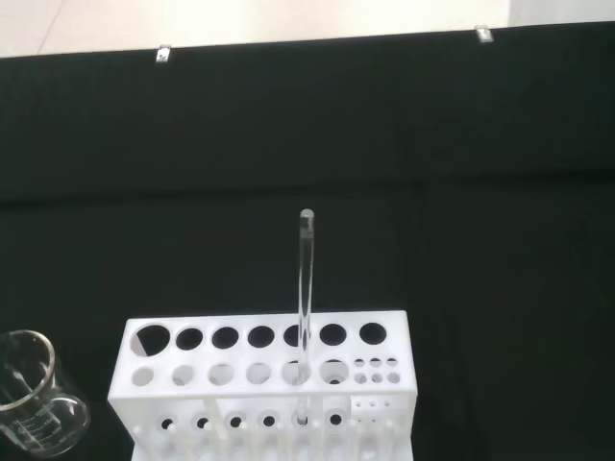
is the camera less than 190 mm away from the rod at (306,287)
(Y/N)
N
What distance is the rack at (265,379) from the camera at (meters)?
0.447 m
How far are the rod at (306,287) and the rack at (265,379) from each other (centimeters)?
10.9 cm
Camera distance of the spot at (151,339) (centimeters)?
48.1 cm
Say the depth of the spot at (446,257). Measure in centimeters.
62.2 cm
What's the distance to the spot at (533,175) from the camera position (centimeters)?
70.2 cm
